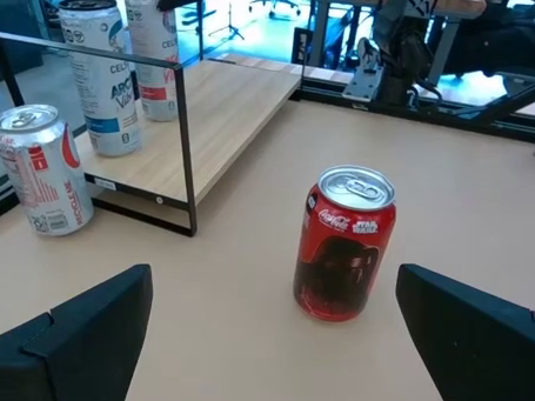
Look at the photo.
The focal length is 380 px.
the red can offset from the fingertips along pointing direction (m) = 0.153
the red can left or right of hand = right
